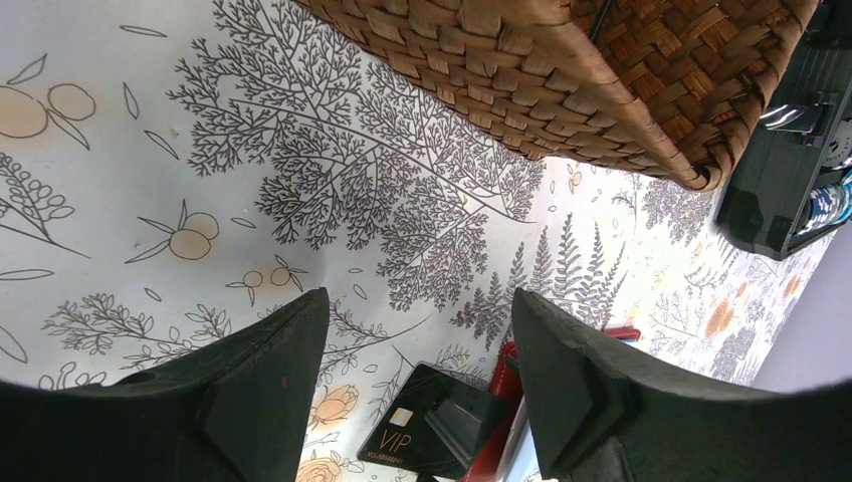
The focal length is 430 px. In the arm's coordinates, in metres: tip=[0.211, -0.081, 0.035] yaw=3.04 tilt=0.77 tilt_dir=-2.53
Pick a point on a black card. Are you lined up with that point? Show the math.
Black card: at (427, 439)
Going straight down, the gripper lands at: (380, 270)
Gap right in the picture ≈ 0.024 m
Gap up in the picture ≈ -0.106 m
Picture right, in the arm's axes = (cos(yaw), sin(yaw)) = (cos(3.04), sin(3.04)) = (-0.995, 0.101)
Picture up, in the arm's axes = (-sin(yaw), cos(yaw)) = (-0.101, -0.995)
Move = gap right × picture right + gap up × picture up = 0.024 × (-0.995, 0.101) + (-0.106) × (-0.101, -0.995) = (-0.013, 0.108) m
New position = tip + move = (0.211, -0.081) + (-0.013, 0.108) = (0.198, 0.027) m
Length of the move = √((-0.013)² + 0.108²) = 0.109 m
Lined up (within 0.02 m)? 0.109 ≥ 0.02, so no
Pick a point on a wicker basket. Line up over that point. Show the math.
Wicker basket: at (661, 54)
Going straight down, the gripper lands at: (380, 270)
Gap right in the picture ≈ 0.099 m
Gap up in the picture ≈ 0.079 m
Picture right, in the arm's axes = (cos(yaw), sin(yaw)) = (cos(3.04), sin(3.04)) = (-0.995, 0.101)
Picture up, in the arm's axes = (-sin(yaw), cos(yaw)) = (-0.101, -0.995)
Move = gap right × picture right + gap up × picture up = 0.099 × (-0.995, 0.101) + 0.079 × (-0.101, -0.995) = (-0.106, -0.069) m
New position = tip + move = (0.211, -0.081) + (-0.106, -0.069) = (0.105, -0.150) m
Length of the move = √((-0.106)² + (-0.069)²) = 0.126 m
Lined up before moving (within 0.02 m)? 0.126 ≥ 0.02, so no
